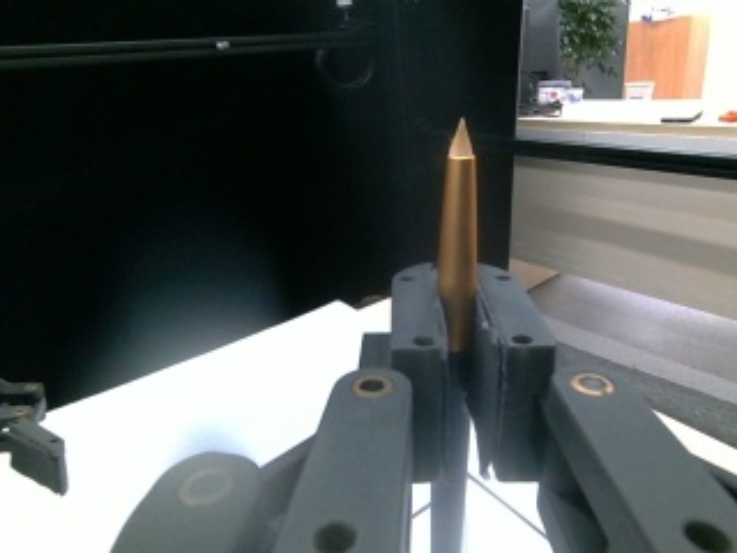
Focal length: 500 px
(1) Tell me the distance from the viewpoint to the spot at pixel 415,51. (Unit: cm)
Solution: 133.4 cm from the camera.
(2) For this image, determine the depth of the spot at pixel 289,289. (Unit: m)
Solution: The spot at pixel 289,289 sits about 1.491 m away.
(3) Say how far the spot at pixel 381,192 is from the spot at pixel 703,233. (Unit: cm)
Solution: Close to 90.0 cm.
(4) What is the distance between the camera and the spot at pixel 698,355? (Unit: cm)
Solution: About 149.8 cm.
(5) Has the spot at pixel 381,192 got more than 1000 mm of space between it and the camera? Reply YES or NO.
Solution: YES
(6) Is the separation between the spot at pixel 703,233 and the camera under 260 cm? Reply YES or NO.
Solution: YES
